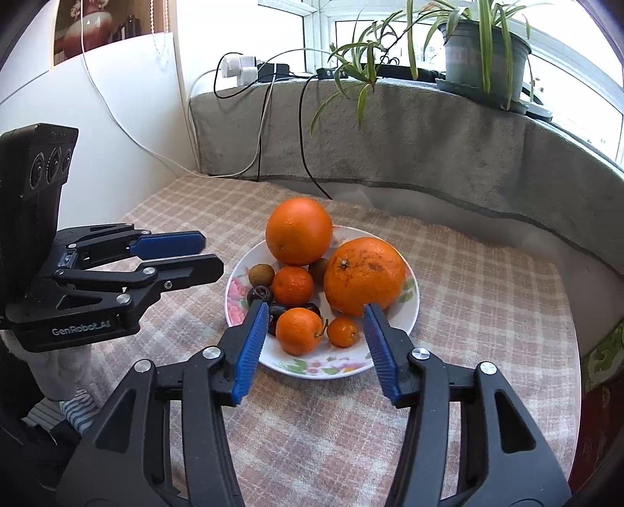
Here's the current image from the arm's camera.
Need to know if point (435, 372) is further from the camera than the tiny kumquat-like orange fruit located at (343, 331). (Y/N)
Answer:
N
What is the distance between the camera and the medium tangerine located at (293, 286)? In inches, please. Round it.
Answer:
8
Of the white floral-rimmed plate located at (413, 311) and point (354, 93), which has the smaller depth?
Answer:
white floral-rimmed plate located at (413, 311)
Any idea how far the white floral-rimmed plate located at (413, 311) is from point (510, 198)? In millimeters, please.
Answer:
222
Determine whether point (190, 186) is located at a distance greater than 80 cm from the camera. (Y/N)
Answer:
N
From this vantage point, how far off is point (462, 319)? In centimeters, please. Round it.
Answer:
21
